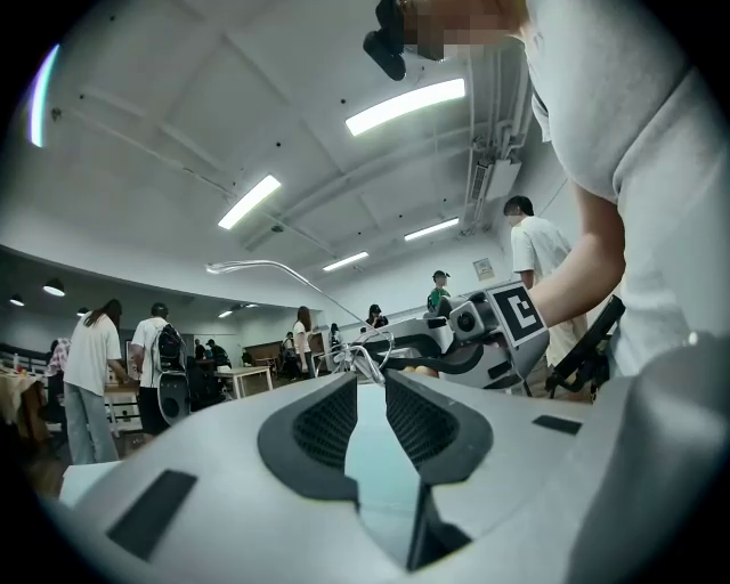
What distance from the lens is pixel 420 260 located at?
491.1 centimetres

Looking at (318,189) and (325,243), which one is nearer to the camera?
(318,189)

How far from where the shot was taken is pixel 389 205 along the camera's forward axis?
11.382ft

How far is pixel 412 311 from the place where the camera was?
474.0 centimetres

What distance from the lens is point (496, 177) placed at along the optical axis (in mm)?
2211

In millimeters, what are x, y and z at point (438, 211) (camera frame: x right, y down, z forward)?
(1733, -1912, 3857)

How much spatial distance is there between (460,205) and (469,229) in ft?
3.24

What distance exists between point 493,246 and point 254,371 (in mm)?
6344

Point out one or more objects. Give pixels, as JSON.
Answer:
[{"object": "glasses", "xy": [362, 357]}]

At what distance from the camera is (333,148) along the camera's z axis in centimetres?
213.5

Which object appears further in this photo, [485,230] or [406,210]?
[485,230]

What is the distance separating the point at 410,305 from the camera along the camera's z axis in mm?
4796

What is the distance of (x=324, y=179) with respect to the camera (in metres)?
2.64

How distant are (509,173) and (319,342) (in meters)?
6.14

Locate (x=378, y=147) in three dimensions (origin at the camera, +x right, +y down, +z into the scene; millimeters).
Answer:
(159, -2208, 2242)

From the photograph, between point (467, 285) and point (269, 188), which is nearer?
point (269, 188)

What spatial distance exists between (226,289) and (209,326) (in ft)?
11.81

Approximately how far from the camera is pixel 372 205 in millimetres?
3387
